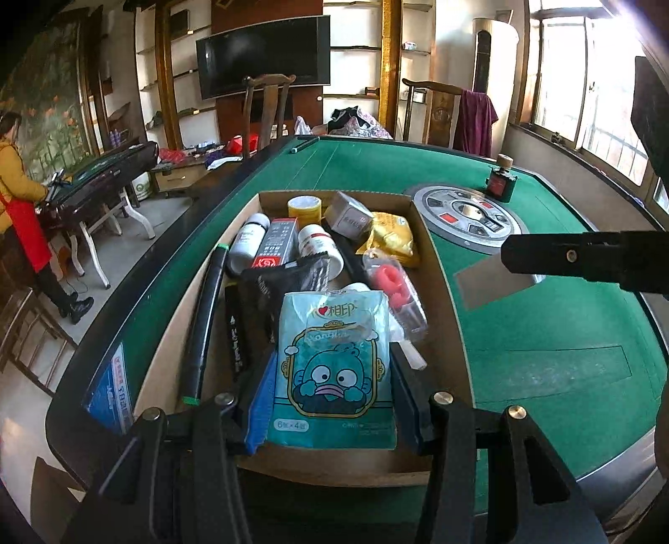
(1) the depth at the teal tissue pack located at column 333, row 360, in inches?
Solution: 4.0 inches
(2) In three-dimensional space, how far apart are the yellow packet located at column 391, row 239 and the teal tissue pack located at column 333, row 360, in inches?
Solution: 7.0 inches
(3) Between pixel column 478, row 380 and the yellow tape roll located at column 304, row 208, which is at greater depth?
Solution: the yellow tape roll located at column 304, row 208
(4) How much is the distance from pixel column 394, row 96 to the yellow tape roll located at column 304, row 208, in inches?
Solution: 84.4 inches
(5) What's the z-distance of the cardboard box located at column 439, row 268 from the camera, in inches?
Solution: 8.3 inches
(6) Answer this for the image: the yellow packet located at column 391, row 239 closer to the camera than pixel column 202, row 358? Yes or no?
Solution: no
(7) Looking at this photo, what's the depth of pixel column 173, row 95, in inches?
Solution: 68.8 inches
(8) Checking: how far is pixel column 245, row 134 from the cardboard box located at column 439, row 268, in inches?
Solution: 40.1 inches
